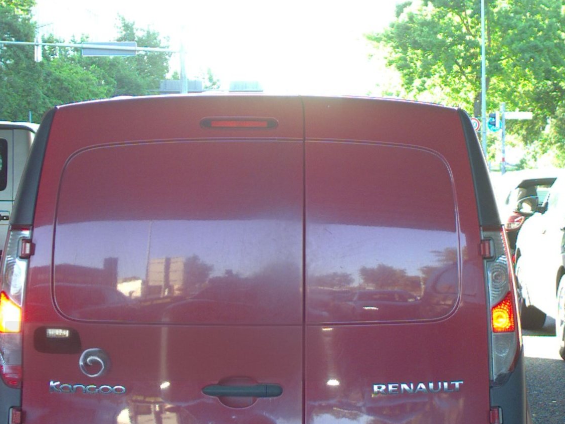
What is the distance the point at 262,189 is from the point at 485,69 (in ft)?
239

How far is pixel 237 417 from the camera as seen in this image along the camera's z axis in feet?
16.8

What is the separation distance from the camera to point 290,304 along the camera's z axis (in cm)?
507

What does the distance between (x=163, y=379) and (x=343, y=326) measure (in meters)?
0.56

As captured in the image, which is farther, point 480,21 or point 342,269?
point 480,21

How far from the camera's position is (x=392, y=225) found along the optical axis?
5.13 metres

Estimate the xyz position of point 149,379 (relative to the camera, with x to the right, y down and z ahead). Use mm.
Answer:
(-391, 488, 5078)

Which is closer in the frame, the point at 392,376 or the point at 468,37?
the point at 392,376

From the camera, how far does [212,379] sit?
16.6 feet

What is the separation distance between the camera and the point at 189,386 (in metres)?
5.08

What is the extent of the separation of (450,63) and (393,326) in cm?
6851

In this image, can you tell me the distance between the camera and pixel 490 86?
74681mm

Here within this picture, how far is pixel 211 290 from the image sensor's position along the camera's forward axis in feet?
16.7

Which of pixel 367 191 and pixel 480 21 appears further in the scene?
pixel 480 21

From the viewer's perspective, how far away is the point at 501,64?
72863mm

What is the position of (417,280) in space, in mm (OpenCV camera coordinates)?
(401, 203, 5112)

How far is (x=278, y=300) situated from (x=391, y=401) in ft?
1.46

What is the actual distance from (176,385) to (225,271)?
1.20 feet

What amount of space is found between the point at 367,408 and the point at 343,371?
0.13 m

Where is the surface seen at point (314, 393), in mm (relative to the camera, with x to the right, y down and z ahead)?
(92, 531, 5064)

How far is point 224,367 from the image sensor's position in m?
5.07
